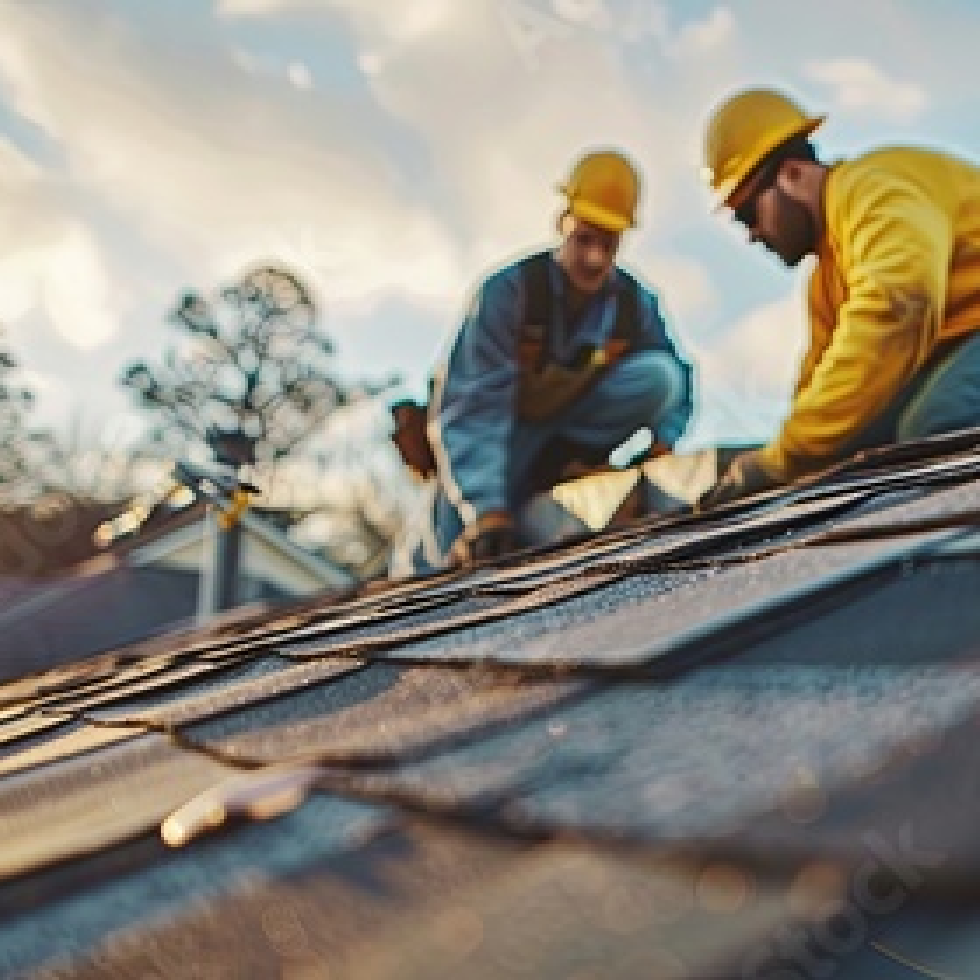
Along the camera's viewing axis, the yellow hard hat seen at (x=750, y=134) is 9.0 feet out.
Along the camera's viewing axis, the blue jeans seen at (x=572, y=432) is 11.9 feet out.
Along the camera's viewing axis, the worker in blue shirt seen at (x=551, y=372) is 11.5 feet out.
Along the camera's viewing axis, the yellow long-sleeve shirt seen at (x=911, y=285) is 7.4 feet out.
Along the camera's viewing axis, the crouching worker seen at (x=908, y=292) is 7.4 feet out.
